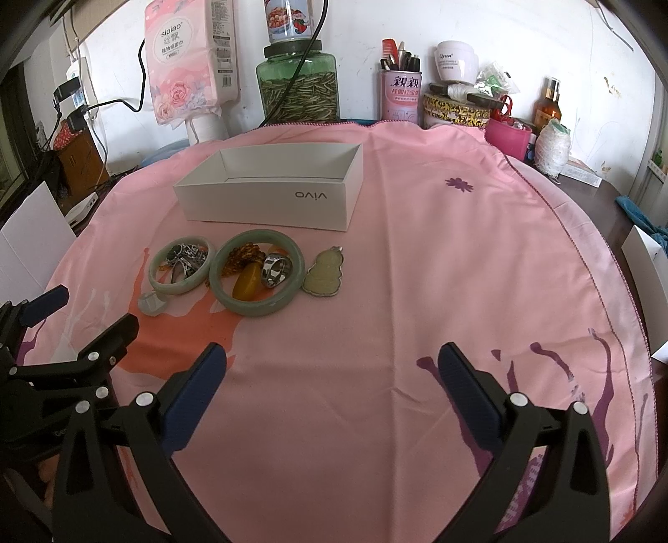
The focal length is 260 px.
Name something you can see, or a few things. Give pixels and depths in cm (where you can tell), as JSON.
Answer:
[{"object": "chunky silver ring", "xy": [277, 270]}, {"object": "gourd-shaped pale pendant", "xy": [326, 276], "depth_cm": 18.7}, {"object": "pink cloth", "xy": [418, 259], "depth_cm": 19.0}, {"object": "pink pen holder", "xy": [400, 94], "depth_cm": 29.9}, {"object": "amber oval stone", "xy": [247, 282], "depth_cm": 17.3}]

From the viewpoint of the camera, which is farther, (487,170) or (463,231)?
(487,170)

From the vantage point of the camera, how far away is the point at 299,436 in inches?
4.57

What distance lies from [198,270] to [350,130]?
288 mm

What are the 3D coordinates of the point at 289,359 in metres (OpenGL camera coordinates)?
(-0.025, -0.051, -0.147)

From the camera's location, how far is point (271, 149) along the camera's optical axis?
0.264 metres

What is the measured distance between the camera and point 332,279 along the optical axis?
0.184 m

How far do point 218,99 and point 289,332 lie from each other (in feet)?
1.164

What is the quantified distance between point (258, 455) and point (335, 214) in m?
0.180

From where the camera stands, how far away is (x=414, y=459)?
0.101 m

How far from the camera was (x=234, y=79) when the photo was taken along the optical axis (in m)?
0.311

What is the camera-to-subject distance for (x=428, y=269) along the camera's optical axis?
0.600ft

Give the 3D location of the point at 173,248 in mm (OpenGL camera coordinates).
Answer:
(-148, 24, -207)

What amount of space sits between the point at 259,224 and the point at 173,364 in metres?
0.148

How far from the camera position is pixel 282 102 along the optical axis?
30.2 centimetres

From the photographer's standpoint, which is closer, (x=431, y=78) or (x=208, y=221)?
(x=208, y=221)

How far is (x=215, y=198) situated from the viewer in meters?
0.224

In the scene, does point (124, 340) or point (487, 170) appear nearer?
point (124, 340)
